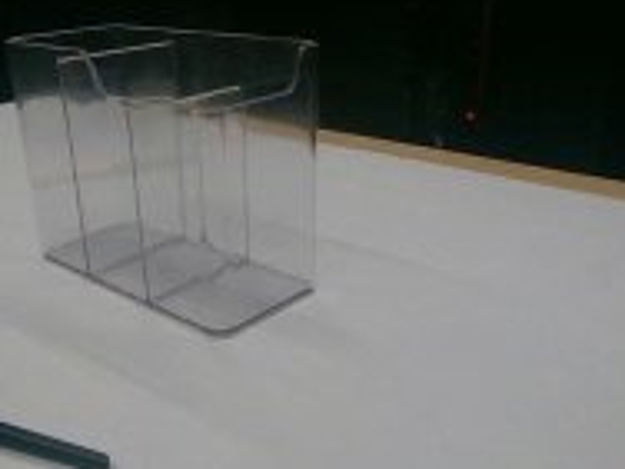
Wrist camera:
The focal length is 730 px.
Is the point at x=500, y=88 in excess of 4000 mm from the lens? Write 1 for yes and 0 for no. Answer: 0
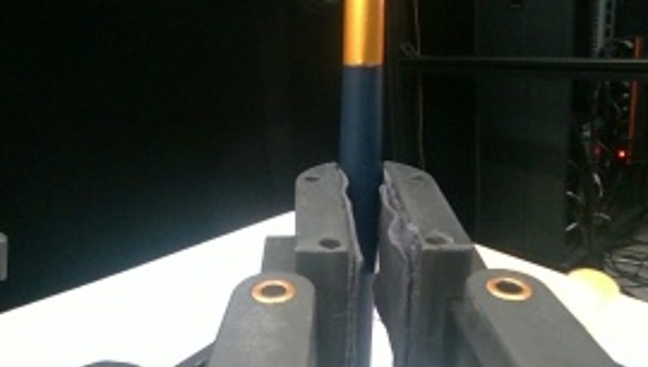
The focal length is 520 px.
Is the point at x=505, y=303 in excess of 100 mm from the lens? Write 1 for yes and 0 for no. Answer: 0
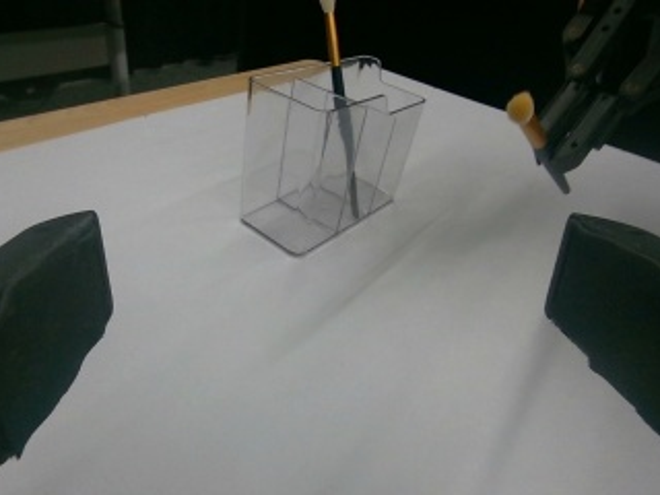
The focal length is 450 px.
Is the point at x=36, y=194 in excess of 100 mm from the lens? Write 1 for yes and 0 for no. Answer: 1
